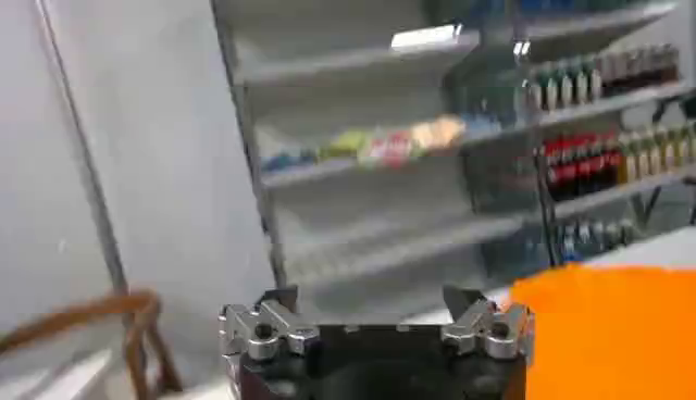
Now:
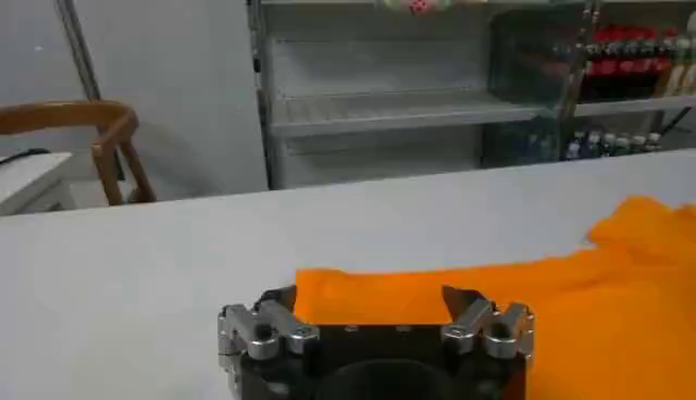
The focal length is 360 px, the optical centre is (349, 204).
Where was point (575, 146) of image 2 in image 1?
[571, 242]
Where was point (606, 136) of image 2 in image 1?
[595, 226]
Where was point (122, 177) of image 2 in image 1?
[146, 366]
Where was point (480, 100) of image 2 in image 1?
[469, 220]
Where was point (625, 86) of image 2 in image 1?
[592, 181]
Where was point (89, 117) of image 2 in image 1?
[118, 308]
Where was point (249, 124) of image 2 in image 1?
[264, 284]
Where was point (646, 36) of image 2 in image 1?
[591, 140]
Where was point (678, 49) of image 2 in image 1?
[621, 144]
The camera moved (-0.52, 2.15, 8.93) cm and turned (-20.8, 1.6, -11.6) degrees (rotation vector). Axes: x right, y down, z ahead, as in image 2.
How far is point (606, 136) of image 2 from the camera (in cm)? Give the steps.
Match in image 1: (595, 226)
Lens distortion: small
With the camera's turn undone = (595, 226) rotated by (20.8, -1.6, 11.6) degrees = (589, 143)
Disparity in x = 589 − 606 = -17 px
Pixels from centre = 589 − 349 = 240 px
Depth = (focal length × move right − pixels from centre × move ahead) ÷ disparity = (360 × (-0.52) − 240 × 8.93) ÷ (-17) = (-187.2 − 2143.2) ÷ (-17) = -2330.4 ÷ (-17) = 137.1 cm
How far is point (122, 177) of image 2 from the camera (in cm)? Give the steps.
Match in image 1: (146, 366)
Lens distortion: small
With the camera's turn undone = (146, 366) rotated by (20.8, -1.6, 11.6) degrees = (133, 186)
Disparity in x = 133 − 122 = 11 px
Pixels from centre = 133 − 349 = -216 px
Depth = (focal length × move right − pixels from centre × move ahead) ÷ disparity = (360 × (-0.52) − (-216) × 8.93) ÷ 11 = (-187.2 − (-1928.88)) ÷ 11 = 1741.68 ÷ 11 = 158.3 cm
